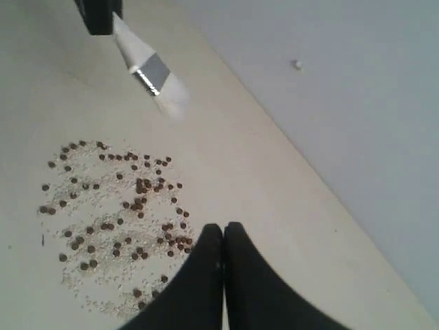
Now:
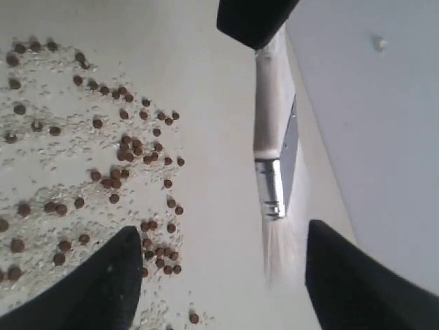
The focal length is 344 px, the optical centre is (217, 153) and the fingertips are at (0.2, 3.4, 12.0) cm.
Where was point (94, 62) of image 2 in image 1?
[109, 144]
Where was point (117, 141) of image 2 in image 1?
[134, 183]
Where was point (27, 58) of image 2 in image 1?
[71, 153]
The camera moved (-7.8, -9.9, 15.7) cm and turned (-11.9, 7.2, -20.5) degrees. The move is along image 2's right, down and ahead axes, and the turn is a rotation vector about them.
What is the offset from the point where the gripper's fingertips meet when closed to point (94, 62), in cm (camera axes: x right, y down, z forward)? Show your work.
Match in image 1: (109, 144)
Lens distortion: small
Corrected for the turn = (109, 144) rotated by (11.9, -7.2, 20.5) degrees = (79, 21)
Shift in y = 21 - 62 = -41 px
Pixels from centre = 21 - 153 = -132 px
Depth = (focal length · move down - pixels from centre · move ahead) / shift = (344 · (-9.9) - (-132) · 15.7) / (-41) = (-3405.6 - (-2072.4)) / (-41) = -1333.2 / (-41) = 32.5 cm
Right of the camera = (x - centre x) · depth / focal length = (94 - 217) · 32.5 / 344 = -11.6 cm
Down from the camera = (y - centre y) · depth / focal length = (62 - 153) · 32.5 / 344 = -8.6 cm
From the fingertips = (right, down, depth) - fingertips = (-11.6, -8.6, 32.5) - (0.2, 3.4, 12.0) = (-11.8, -12.0, 20.5) cm
Between the fingers? no
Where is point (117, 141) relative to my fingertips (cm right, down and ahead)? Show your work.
Match in image 1: (134, 183)
Lens distortion: small
Corrected for the turn = (134, 183) rotated by (11.9, -7.2, 20.5) degrees = (93, 72)
Shift in y = 72 - 141 = -69 px
Pixels from centre = 72 - 153 = -81 px
Depth = (focal length · move down - pixels from centre · move ahead) / shift = (344 · (-9.9) - (-81) · 15.7) / (-69) = (-3405.6 - (-1271.7)) / (-69) = -2133.9 / (-69) = 30.9 cm
Right of the camera = (x - centre x) · depth / focal length = (117 - 217) · 30.9 / 344 = -9.0 cm
Down from the camera = (y - centre y) · depth / focal length = (141 - 153) · 30.9 / 344 = -1.1 cm
From the fingertips = (right, down, depth) - fingertips = (-9.0, -1.1, 30.9) - (0.2, 3.4, 12.0) = (-9.2, -4.5, 18.9) cm
Between the fingers? no
